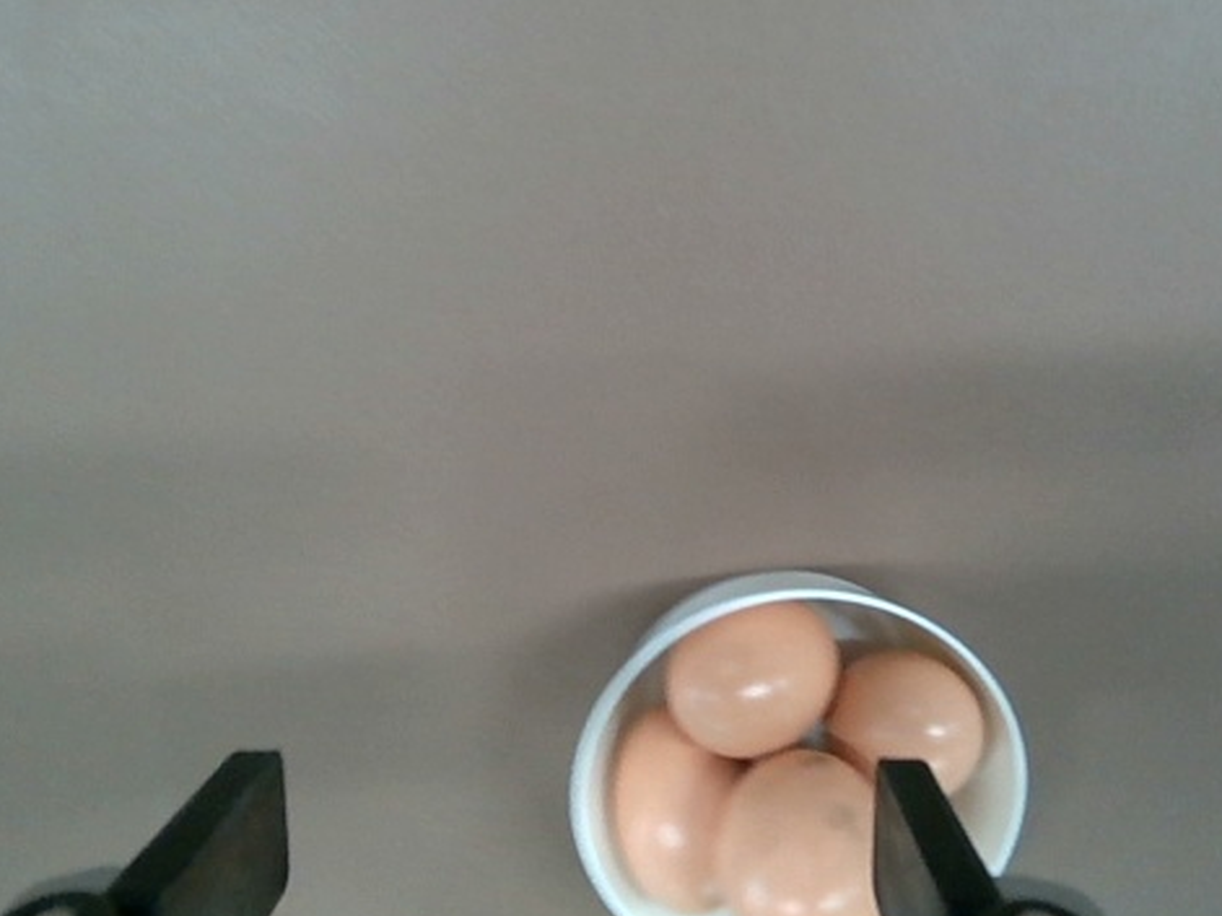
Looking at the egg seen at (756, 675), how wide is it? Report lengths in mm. 46 mm.
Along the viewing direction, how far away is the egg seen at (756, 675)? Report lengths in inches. 9.9 in.
